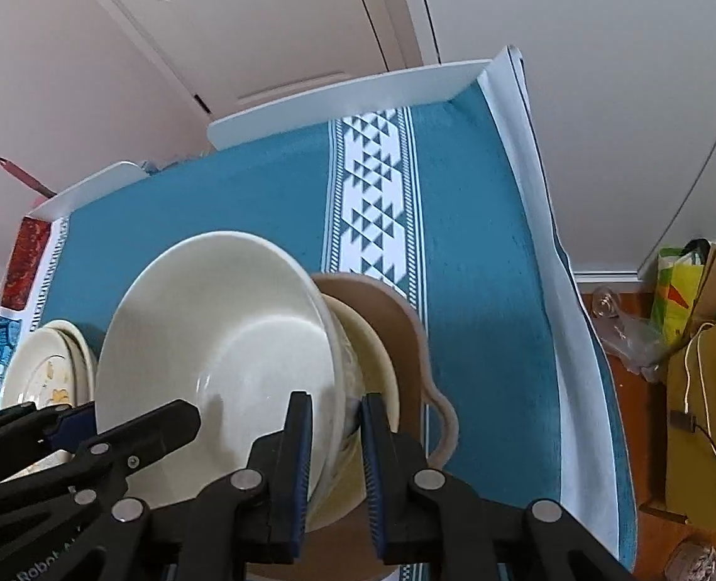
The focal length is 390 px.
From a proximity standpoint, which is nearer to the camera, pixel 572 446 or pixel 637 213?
pixel 572 446

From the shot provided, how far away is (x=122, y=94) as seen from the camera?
1.03 meters

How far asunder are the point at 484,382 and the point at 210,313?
0.469 ft

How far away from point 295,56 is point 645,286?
1.29 metres

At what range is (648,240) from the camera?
651 mm

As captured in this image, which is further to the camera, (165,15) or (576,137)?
(165,15)

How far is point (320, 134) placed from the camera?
307 mm

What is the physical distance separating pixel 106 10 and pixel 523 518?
1587mm

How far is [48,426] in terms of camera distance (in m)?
0.12

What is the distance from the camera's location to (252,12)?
3.323 feet

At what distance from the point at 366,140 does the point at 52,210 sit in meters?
0.44

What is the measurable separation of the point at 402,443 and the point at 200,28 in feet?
4.79

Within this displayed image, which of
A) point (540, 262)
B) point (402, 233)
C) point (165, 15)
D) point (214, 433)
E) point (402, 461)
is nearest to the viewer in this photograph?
point (402, 461)

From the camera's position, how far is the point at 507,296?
0.695 feet

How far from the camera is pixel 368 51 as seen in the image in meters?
1.17

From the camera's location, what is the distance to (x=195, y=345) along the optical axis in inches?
6.39

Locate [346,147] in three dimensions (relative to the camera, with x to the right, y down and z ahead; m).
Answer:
(-0.008, -0.113, 0.293)

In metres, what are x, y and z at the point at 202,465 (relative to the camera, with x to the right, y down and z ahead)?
(-0.066, 0.076, 0.146)

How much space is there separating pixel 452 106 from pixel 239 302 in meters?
0.23

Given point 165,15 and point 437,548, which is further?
point 165,15

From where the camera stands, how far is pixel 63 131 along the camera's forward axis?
2.692ft

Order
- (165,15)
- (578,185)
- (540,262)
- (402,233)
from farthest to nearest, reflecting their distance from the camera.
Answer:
(165,15) > (578,185) > (402,233) > (540,262)

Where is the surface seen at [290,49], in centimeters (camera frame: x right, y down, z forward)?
(-22.2, -84.7, 116.7)
